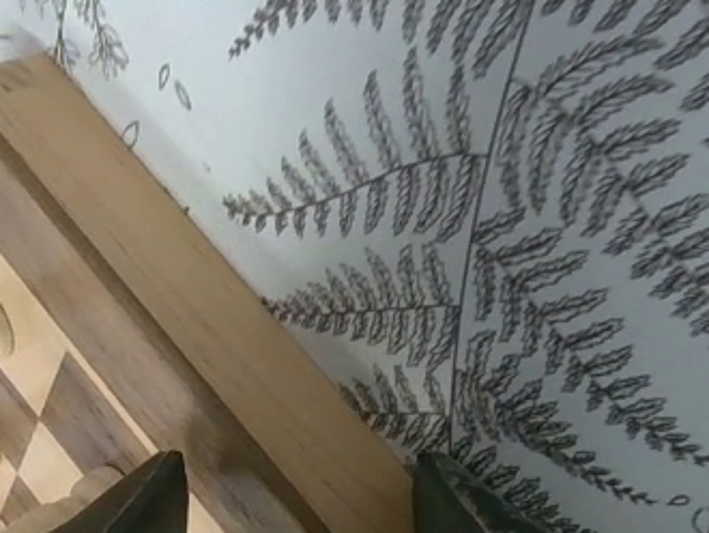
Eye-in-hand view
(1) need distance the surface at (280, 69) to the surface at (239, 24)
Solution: 1.0 cm
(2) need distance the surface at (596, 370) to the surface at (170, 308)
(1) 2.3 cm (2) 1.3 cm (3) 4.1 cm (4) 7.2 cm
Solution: 4
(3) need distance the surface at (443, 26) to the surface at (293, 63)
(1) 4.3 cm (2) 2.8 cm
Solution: 2
